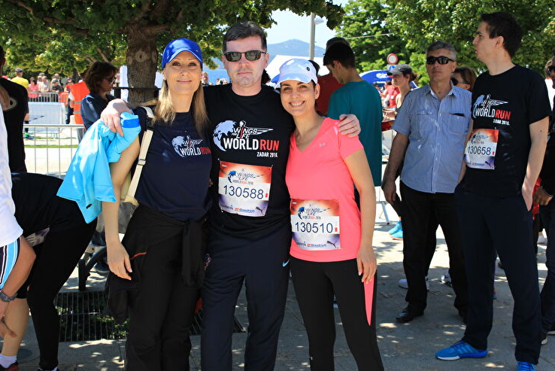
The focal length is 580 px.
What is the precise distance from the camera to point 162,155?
10.2ft

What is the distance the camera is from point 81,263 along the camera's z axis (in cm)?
545

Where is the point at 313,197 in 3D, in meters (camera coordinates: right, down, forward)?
(0.19, 0.06, 3.15)

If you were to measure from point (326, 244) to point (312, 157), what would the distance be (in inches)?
18.9

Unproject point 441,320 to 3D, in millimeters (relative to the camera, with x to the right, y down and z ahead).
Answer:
(1384, 1139, 4949)

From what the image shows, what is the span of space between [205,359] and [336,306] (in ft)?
7.31

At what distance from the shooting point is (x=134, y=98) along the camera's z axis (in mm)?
5484

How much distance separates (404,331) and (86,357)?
243 cm

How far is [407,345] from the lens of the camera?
14.5ft

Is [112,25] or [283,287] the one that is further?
[112,25]

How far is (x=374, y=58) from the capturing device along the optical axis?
149 feet

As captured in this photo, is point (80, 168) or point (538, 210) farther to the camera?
point (538, 210)

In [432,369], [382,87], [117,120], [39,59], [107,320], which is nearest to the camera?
[117,120]

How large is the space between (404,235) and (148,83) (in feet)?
8.93

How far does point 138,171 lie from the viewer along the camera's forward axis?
3091 mm

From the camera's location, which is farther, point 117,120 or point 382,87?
point 382,87

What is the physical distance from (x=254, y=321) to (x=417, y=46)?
68.5ft

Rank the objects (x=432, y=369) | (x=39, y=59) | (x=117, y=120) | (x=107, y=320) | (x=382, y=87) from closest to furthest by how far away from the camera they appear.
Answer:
1. (x=117, y=120)
2. (x=432, y=369)
3. (x=107, y=320)
4. (x=39, y=59)
5. (x=382, y=87)

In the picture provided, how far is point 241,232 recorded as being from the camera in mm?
3212

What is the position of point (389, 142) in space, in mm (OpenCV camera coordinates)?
(2469, -941, 12845)

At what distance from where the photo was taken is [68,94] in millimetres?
24646

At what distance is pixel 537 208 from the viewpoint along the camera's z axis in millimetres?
5496

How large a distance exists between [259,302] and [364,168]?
0.95 m
